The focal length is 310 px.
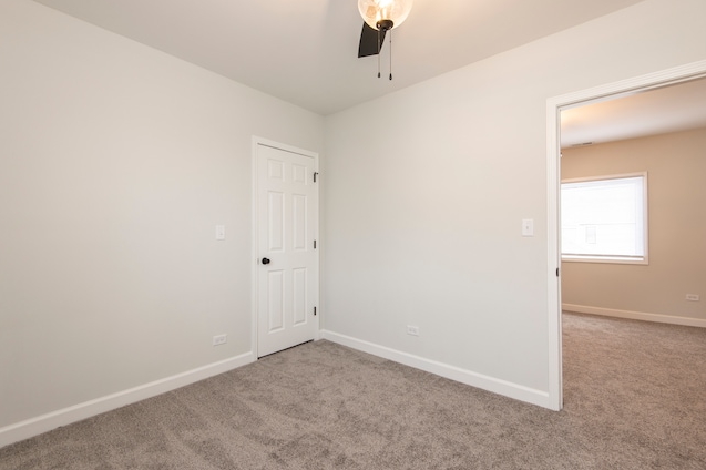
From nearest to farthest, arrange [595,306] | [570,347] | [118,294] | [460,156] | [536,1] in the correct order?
[536,1]
[118,294]
[460,156]
[570,347]
[595,306]

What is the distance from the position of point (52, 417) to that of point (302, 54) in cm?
304

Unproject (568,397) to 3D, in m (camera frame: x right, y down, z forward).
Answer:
(1.63, 1.23, 2.35)

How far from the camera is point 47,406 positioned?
1943mm

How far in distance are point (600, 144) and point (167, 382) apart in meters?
6.43

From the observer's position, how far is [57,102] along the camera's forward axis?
1.99 meters

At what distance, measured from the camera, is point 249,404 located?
7.41 ft

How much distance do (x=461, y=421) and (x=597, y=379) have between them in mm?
1497

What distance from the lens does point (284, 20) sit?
2.08 meters

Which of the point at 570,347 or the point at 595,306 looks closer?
the point at 570,347

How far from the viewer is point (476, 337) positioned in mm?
2579

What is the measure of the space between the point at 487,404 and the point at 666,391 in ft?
4.95

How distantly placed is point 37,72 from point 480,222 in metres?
3.23

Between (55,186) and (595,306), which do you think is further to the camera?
(595,306)

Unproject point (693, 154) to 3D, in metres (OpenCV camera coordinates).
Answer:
(4.59, -1.08, 4.17)

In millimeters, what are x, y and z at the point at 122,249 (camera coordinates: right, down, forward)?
(-1679, 109, 2240)

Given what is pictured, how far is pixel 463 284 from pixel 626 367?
5.97 feet

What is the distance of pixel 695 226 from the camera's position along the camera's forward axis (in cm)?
416

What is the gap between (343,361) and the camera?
3023 millimetres

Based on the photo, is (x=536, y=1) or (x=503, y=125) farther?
(x=503, y=125)

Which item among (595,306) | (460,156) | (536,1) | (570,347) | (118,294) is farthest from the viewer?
(595,306)

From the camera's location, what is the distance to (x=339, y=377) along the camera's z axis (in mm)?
2687

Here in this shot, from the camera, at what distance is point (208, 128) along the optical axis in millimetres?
2731
